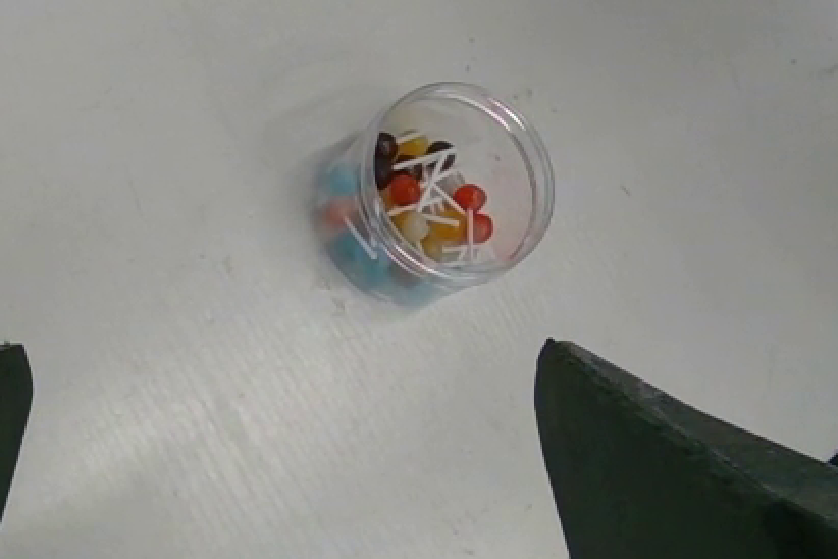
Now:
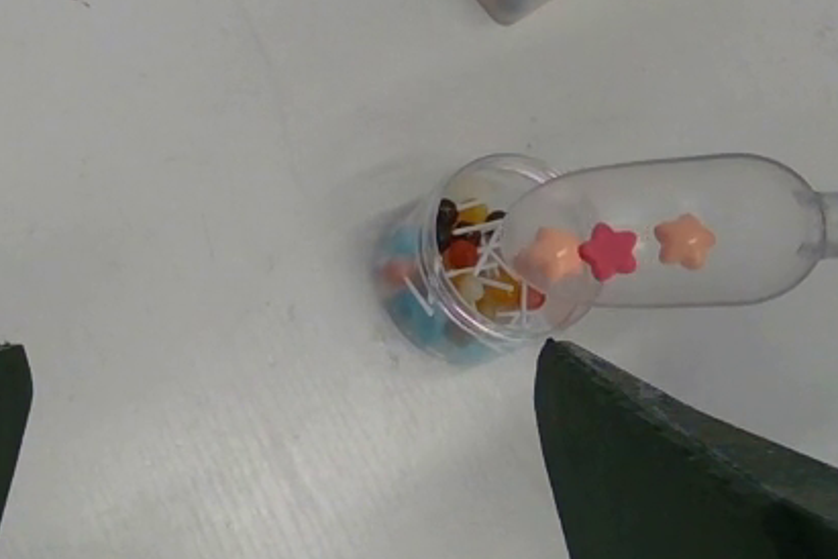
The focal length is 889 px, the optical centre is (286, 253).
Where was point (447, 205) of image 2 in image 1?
[386, 139]
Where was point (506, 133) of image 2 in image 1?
[444, 56]
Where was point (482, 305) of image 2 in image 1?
[427, 242]
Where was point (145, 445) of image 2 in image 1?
[82, 418]
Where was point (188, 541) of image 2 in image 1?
[135, 514]
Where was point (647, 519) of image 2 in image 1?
on the gripper
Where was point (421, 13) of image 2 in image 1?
out of view
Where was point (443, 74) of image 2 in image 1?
out of view
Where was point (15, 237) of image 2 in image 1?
out of view
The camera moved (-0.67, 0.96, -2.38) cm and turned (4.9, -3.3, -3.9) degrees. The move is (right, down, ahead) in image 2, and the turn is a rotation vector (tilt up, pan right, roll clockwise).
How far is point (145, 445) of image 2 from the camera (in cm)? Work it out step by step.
Match in image 1: (82, 418)
Lens distortion: small
Without the rotation = (82, 418) rotated by (-4.9, 3.3, 3.9) degrees = (119, 483)
Disparity in y = 483 - 445 = 38 px
Pixels from centre = 483 - 253 = 230 px
Depth = (focal length * move down - pixels from centre * move ahead) / disparity = (889 * 0.96 - 230 * (-2.38)) / 38 = (853.44 - (-547.4)) / 38 = 1400.84 / 38 = 36.9 cm
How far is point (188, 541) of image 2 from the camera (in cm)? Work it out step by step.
Match in image 1: (135, 514)
Lens distortion: small
Without the rotation = (135, 514) rotated by (-4.9, 3.3, 3.9) degrees = (163, 587)
Disparity in y = 587 - 541 = 46 px
Pixels from centre = 587 - 253 = 334 px
Depth = (focal length * move down - pixels from centre * move ahead) / disparity = (889 * 0.96 - 334 * (-2.38)) / 46 = (853.44 - (-794.92)) / 46 = 1648.36 / 46 = 35.8 cm
